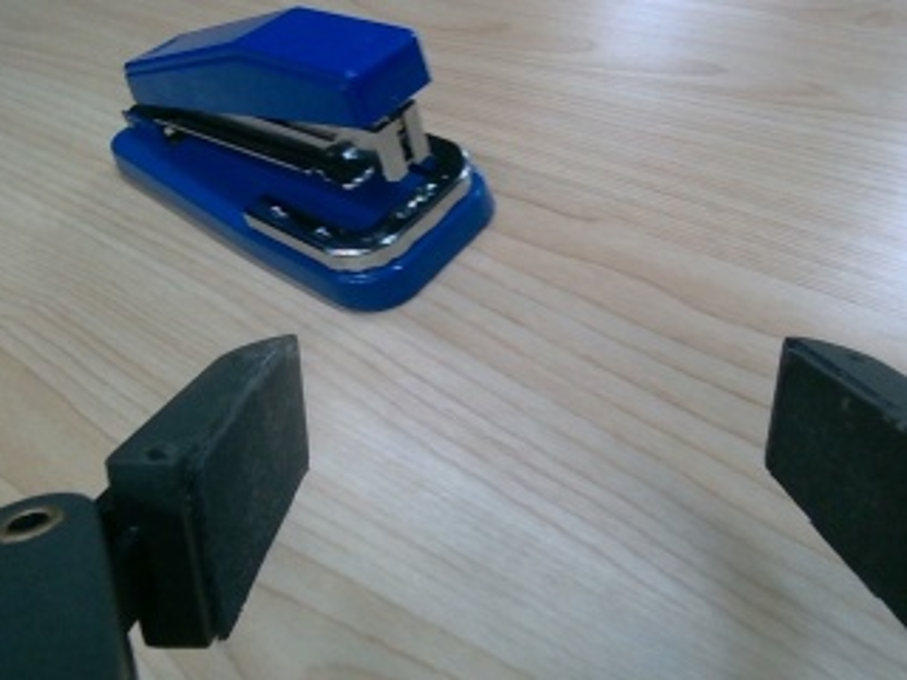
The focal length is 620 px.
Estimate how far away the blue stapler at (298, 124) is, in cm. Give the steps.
Real span ≈ 10.3 cm
Edges: (165, 44), (476, 231)
Span in pixels = √((476 − 165)² + (231 − 44)²) = 363 px
Depth = focal length × real span / span in pixels = 620 × 10.3 / 363 = 17.6 cm
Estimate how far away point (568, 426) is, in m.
0.13
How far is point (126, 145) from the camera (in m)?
0.21
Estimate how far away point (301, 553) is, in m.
0.12
